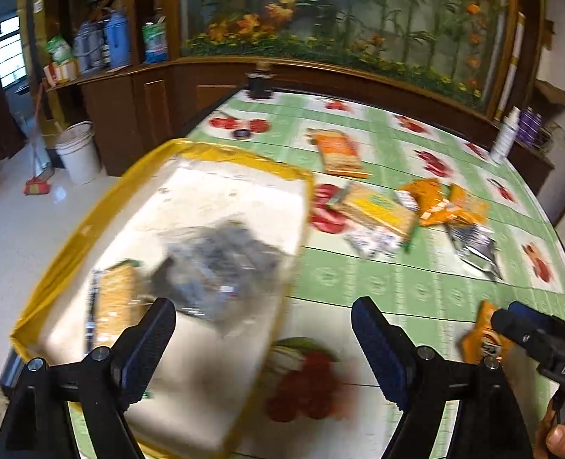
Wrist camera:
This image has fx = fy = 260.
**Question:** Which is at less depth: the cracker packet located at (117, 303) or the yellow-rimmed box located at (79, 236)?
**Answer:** the cracker packet

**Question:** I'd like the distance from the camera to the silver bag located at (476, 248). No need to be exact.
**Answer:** The depth is 24 centimeters.

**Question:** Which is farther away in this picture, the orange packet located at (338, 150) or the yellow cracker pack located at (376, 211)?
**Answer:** The farther one is the orange packet.

